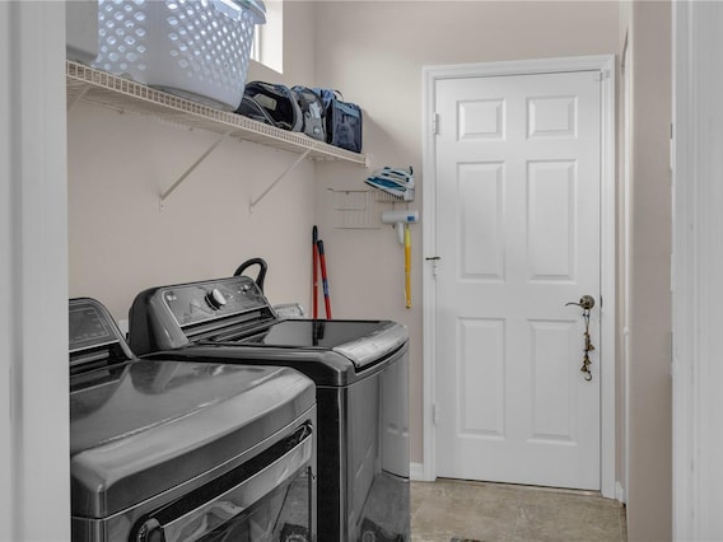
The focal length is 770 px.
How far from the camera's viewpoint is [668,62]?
2.60m

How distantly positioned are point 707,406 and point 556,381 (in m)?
3.02

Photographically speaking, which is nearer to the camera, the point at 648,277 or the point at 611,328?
the point at 648,277

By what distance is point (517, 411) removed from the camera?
3.77 m

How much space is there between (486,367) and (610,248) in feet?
2.70

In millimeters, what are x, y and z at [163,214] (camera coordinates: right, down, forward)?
(-664, -190, 2611)

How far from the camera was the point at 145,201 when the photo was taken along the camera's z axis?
252 cm

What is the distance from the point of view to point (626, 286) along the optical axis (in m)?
3.12

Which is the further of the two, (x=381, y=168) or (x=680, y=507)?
(x=381, y=168)

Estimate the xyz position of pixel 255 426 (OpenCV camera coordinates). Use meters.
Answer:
(-0.20, 0.29, 1.43)

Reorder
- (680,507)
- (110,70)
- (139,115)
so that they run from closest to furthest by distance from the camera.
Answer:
(680,507) < (110,70) < (139,115)

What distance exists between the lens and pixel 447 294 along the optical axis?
3861 millimetres

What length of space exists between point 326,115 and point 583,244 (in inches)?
53.4

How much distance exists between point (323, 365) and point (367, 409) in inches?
8.8

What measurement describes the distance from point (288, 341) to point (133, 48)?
2.89ft

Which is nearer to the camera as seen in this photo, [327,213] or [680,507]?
[680,507]

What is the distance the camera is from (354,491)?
1.97 meters

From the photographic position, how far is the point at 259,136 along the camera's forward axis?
9.20ft

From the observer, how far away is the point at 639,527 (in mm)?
2649

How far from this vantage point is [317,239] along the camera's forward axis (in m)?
3.98

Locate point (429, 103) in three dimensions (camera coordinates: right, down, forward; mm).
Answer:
(339, -833, 3852)

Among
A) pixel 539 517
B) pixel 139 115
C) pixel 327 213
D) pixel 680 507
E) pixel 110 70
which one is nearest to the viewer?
pixel 680 507

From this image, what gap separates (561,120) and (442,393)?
146 centimetres
